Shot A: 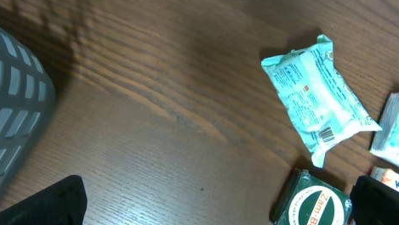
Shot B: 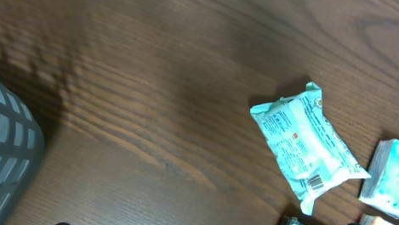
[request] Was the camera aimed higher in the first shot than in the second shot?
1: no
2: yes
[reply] 1
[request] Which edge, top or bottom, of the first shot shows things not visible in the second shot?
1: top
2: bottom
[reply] 2
